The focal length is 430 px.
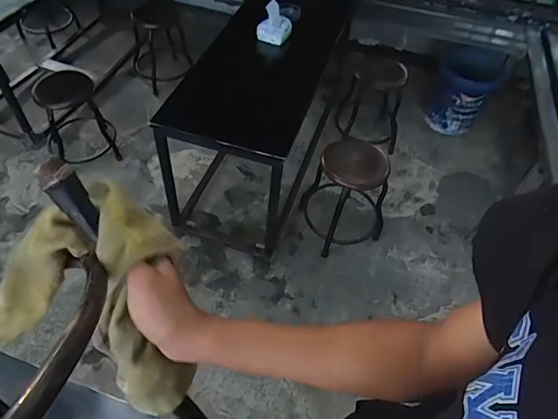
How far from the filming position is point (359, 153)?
1593 mm

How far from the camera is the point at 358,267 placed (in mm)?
1752

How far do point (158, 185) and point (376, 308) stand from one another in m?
1.12

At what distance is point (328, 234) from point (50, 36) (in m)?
2.02

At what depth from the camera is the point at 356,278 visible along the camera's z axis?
1732 millimetres

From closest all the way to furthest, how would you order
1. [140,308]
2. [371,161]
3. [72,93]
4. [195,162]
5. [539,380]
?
[539,380]
[140,308]
[371,161]
[72,93]
[195,162]

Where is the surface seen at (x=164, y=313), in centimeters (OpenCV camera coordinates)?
(-9.1, 8.3, 33.8)

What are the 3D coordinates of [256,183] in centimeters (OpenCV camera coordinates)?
(-10.6, -12.5, 200.2)

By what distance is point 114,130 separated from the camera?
206.5 centimetres

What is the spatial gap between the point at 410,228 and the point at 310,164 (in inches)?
22.80

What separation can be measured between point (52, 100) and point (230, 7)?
1.41m

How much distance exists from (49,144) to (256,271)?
1165mm

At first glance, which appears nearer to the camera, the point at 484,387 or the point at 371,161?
the point at 484,387

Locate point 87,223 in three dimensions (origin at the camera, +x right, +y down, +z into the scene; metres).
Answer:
(-0.158, 0.011, 0.347)

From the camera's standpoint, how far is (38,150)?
1994mm

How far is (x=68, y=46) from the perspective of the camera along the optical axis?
2515 millimetres

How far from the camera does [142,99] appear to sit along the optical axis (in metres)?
2.35

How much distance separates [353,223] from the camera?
1907 millimetres

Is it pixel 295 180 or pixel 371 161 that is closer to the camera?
pixel 371 161

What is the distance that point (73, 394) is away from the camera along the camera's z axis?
2.740ft

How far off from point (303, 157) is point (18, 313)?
1857mm

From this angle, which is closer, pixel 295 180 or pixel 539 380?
pixel 539 380

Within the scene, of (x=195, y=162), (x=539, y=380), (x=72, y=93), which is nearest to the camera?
(x=539, y=380)
